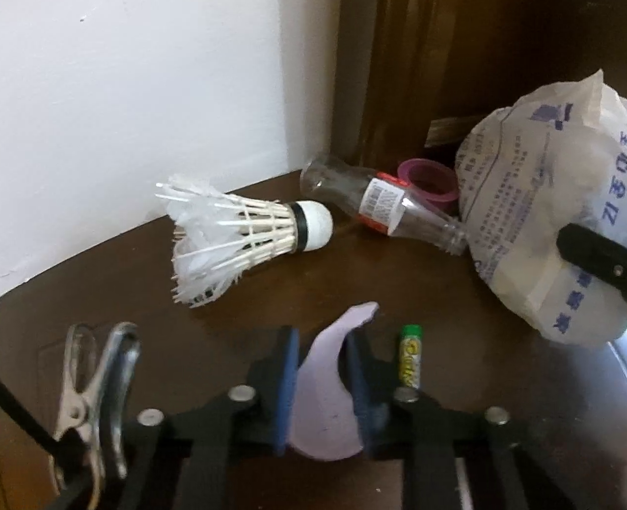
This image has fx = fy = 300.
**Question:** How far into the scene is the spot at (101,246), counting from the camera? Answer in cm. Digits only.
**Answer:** 16.3

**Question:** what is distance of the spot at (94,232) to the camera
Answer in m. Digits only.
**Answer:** 0.157

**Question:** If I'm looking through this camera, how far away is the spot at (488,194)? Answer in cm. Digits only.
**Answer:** 15.4

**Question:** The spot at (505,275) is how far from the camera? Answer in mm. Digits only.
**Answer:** 136

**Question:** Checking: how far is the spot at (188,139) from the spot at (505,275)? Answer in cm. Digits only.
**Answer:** 18.9

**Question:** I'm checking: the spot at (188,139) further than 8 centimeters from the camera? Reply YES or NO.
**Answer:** YES

